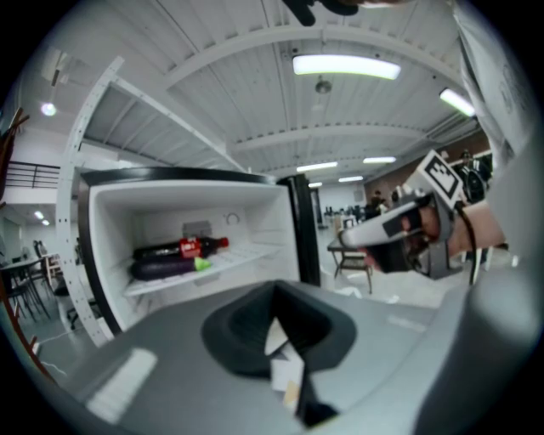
Operator: Depth of point [225, 156] from the viewer? A rough figure will do. Reply in plain English.
Robot: 119 centimetres from the camera.
Operator: Give the pixel coordinates of a cola bottle. It may not be in the frame, in which case answer "absent".
Robot: [184, 249]
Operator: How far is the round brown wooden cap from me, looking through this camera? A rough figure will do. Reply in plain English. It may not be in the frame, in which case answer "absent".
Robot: absent
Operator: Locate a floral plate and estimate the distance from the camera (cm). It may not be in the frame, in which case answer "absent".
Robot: absent
Operator: In this picture, how far from the camera is point [255, 103]? A rough figure will do. Reply in plain English.
Robot: Somewhere near 153 centimetres.
